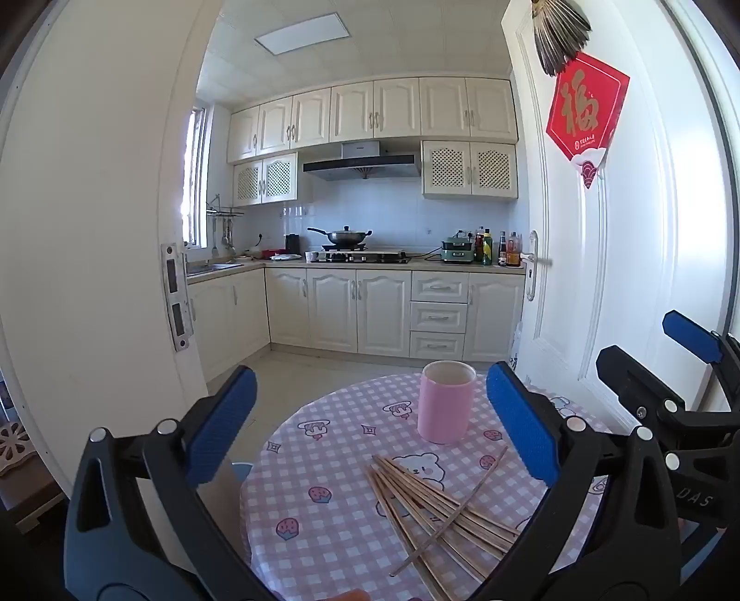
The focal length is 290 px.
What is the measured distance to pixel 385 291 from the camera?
2.036 m

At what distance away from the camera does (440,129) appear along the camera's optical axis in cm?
187.5

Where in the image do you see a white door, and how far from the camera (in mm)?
[601,259], 508 mm

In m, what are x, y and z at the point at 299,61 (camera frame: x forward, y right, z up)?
(1.579, -0.541, 1.649)

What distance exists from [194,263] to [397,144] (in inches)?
76.12

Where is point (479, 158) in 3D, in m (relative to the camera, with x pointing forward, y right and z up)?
(1.942, 0.829, 0.973)

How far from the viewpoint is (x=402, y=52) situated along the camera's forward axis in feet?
4.967

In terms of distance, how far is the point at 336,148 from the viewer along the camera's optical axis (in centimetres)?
219.5

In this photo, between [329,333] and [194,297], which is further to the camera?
[329,333]

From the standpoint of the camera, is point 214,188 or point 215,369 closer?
point 215,369

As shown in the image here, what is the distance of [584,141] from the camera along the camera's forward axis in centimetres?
50.0

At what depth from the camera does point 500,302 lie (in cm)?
184.5

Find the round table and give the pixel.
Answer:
(296, 546)

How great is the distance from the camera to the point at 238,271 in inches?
75.33

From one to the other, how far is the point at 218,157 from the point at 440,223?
215.8 cm

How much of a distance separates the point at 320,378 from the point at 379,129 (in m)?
1.910

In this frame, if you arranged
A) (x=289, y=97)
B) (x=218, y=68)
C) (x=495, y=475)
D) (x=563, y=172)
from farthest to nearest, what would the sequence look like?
(x=289, y=97) > (x=218, y=68) > (x=563, y=172) > (x=495, y=475)

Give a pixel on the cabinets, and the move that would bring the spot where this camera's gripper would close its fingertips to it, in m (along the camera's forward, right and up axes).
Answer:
(362, 310), offset (1.976, -0.070, -0.153)

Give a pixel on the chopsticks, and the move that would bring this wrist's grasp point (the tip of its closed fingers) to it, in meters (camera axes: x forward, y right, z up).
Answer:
(435, 504), offset (0.121, 0.073, -0.219)

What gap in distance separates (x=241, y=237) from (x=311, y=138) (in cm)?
123.6

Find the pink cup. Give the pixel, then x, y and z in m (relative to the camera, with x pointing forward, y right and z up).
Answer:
(444, 401), at (0.357, 0.098, -0.159)

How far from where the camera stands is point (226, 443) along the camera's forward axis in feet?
0.255
